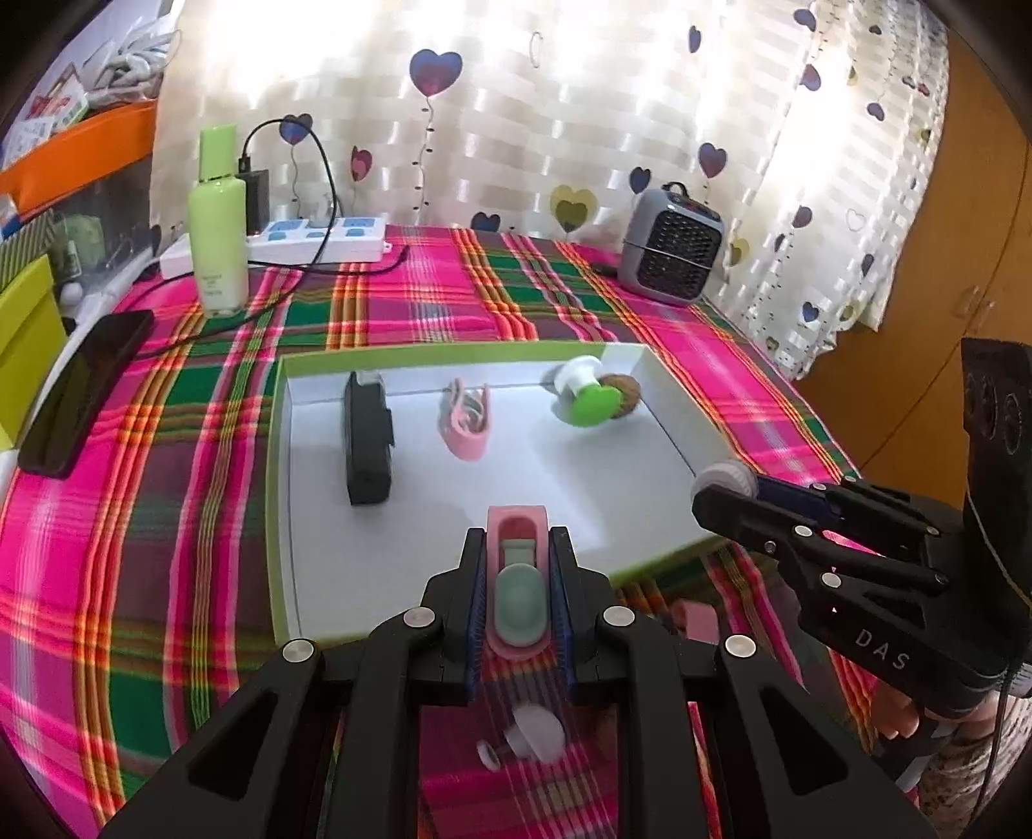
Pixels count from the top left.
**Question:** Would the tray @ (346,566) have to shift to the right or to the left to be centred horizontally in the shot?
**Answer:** right

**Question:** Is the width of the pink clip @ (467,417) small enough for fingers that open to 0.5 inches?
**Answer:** no

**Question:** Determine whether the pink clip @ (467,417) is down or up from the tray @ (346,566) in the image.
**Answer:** up

